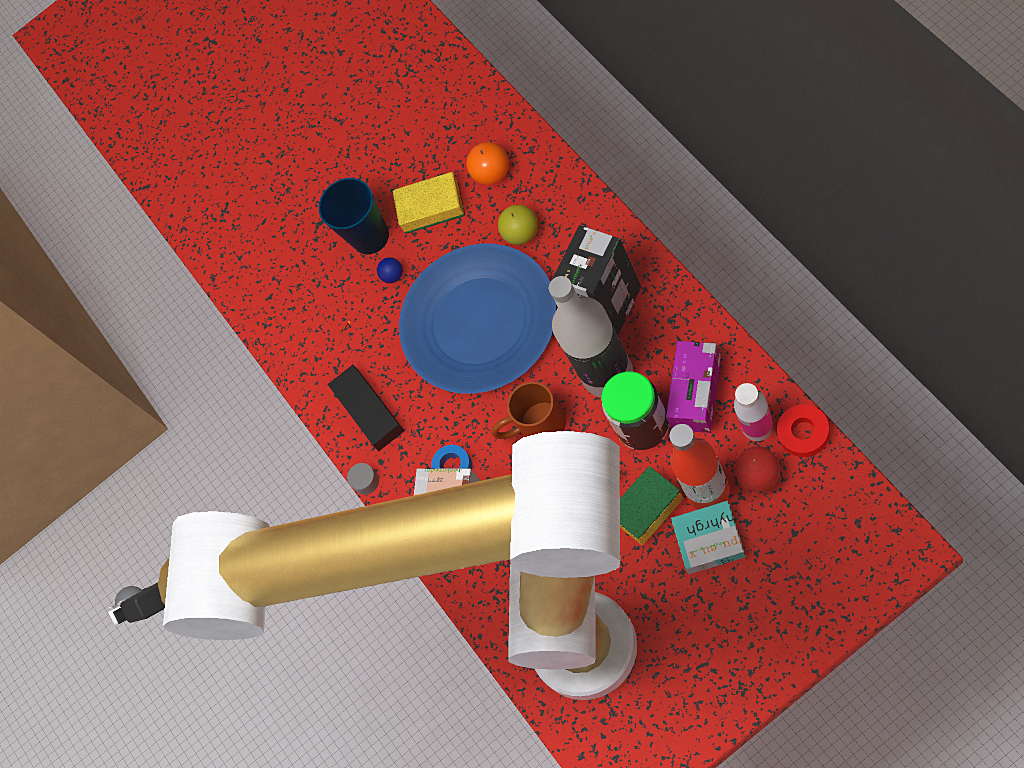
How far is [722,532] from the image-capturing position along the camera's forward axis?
7.226 ft

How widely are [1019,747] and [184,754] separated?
59.63 inches

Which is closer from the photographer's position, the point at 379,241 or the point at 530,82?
the point at 379,241

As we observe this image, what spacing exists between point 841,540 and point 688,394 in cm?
28.6

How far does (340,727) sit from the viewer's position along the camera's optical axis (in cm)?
303.4

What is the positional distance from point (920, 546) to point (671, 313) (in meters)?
0.491

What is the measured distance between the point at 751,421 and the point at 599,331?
0.783 ft

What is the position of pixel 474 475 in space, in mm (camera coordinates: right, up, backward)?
(-49, -120, -2149)

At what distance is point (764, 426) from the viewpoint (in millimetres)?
2225

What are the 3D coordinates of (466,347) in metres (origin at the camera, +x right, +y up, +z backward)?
(-0.068, 0.054, -2.430)

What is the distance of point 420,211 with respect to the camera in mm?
2501

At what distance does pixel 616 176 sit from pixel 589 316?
120.7 cm

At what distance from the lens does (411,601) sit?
308.9cm

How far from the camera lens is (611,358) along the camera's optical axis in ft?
7.366

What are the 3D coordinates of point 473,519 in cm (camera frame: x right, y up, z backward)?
(-3.8, -13.5, -162.5)

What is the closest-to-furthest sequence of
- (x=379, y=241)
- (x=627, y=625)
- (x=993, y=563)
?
(x=627, y=625)
(x=379, y=241)
(x=993, y=563)

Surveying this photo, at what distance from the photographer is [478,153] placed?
2.482m

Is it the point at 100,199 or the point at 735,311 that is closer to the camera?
the point at 735,311

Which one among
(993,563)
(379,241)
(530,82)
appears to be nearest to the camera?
(379,241)

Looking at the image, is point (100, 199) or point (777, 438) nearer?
point (777, 438)

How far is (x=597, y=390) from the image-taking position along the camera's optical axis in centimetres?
232.5

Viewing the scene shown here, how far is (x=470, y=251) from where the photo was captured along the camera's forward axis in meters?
2.476

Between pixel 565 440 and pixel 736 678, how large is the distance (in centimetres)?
69.7
